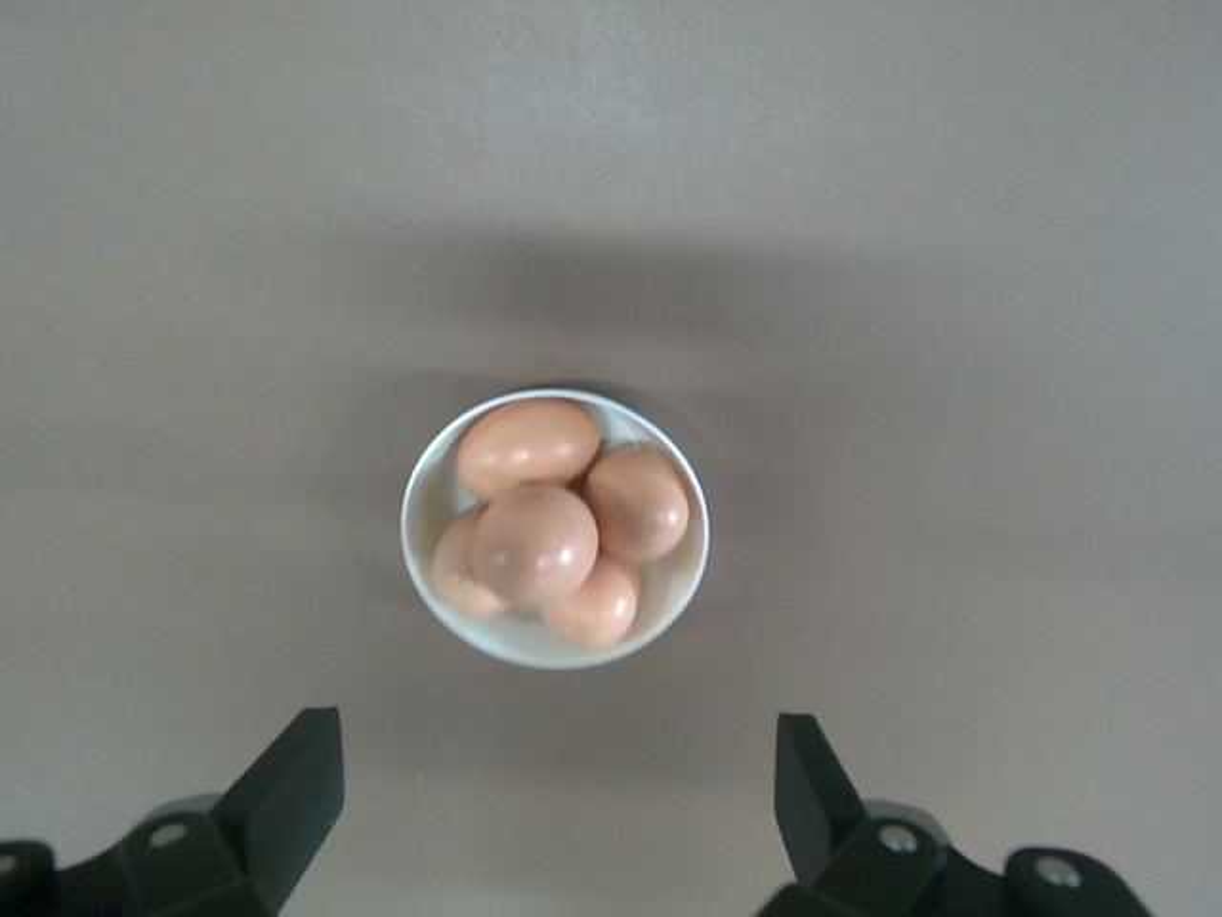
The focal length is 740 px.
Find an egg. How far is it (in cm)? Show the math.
Pixel: (541, 440)
Endpoints: (458, 460), (595, 429)
Apparent span = sqrt((595 - 458)**2 + (460 - 429)**2) = 140 px
Actual span ~ 5.4 cm
Depth = focal length * actual span / apparent span = 740 * 5.4 / 140 = 28.5 cm
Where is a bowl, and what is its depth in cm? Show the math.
Pixel: (516, 639)
Endpoints: (401, 528), (707, 528)
Apparent span = 707 - 401 = 306 px
Actual span ~ 12.2 cm
Depth = focal length * actual span / apparent span = 740 * 12.2 / 306 = 29.5 cm
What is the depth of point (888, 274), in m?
0.299
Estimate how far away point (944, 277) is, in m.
0.299
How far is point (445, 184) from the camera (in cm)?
28.7
